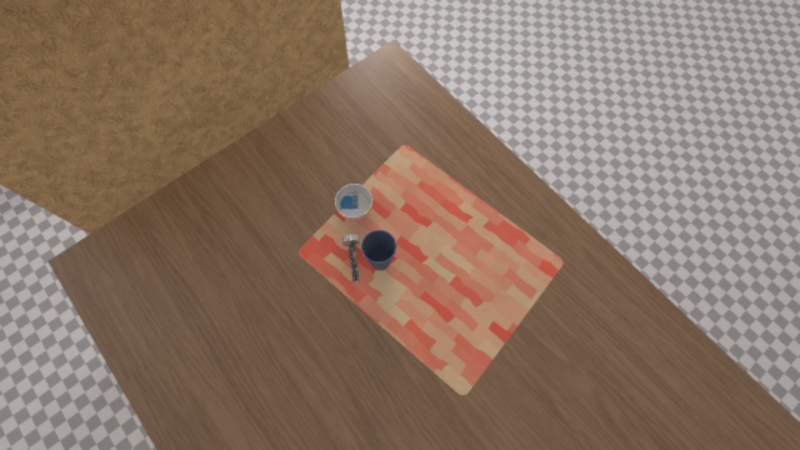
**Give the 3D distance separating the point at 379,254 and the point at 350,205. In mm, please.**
100

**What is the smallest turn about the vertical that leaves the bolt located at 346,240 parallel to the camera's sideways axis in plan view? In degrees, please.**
80

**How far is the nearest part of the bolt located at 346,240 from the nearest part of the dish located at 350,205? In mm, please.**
29

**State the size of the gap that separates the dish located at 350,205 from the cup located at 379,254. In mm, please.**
55

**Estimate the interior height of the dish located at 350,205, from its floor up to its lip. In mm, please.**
21

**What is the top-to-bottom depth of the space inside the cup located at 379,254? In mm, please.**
69

